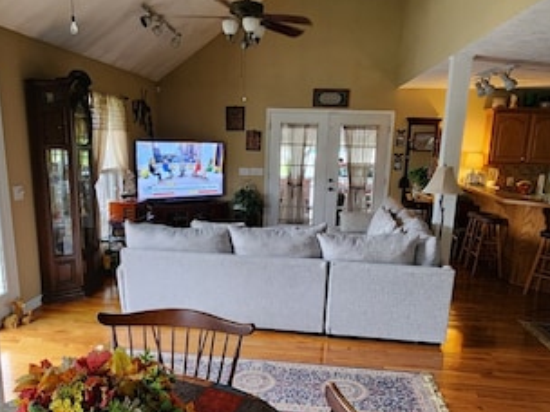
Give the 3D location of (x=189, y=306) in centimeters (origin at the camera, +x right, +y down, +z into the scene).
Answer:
(-70, 83, 378)

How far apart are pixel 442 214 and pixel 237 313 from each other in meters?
2.10

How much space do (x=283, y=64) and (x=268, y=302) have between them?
4.37 metres

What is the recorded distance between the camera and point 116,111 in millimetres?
5660

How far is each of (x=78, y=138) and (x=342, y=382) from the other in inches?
130

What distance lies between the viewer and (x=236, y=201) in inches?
279

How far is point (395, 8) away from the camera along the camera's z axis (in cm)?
678

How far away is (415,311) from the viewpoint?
11.8 feet

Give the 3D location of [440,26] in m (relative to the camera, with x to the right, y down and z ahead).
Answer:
(1.62, -1.73, 4.76)

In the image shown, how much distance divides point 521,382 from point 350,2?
553cm

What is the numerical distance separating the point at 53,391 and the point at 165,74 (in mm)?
6710

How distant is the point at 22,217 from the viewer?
409 centimetres

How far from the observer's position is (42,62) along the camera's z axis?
14.2ft

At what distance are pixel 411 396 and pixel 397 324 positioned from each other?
2.68ft

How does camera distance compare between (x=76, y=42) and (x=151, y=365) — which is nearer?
(x=151, y=365)

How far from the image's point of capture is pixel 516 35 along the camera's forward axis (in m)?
3.32

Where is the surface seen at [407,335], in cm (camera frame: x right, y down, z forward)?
(106, 103, 366)

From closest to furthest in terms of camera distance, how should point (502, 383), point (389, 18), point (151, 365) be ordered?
point (151, 365) → point (502, 383) → point (389, 18)

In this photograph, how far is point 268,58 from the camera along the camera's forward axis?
7082mm

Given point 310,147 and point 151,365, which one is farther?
point 310,147

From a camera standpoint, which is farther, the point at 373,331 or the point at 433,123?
the point at 433,123

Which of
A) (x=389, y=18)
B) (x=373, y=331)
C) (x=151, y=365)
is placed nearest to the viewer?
(x=151, y=365)

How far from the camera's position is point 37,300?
4243mm
